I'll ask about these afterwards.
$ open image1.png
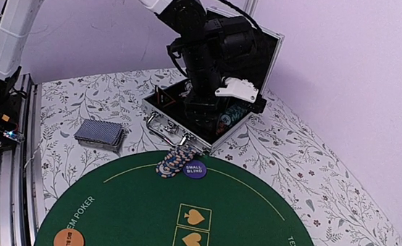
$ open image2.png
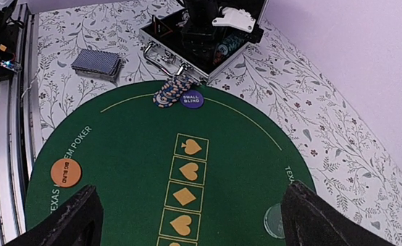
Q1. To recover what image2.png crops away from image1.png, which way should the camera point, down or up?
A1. up

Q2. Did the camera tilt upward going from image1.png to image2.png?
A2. no

